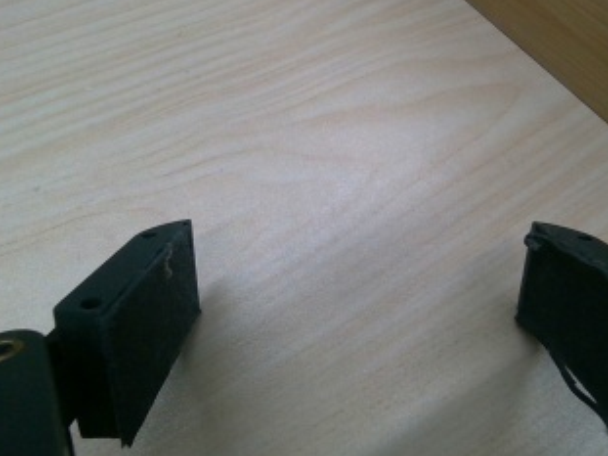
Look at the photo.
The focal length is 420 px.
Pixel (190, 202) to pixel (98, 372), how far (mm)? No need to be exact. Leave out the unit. 61
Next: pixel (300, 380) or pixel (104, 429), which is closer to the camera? pixel (104, 429)
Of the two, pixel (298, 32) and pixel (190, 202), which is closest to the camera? pixel (190, 202)
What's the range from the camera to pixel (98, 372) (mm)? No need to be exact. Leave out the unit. 62
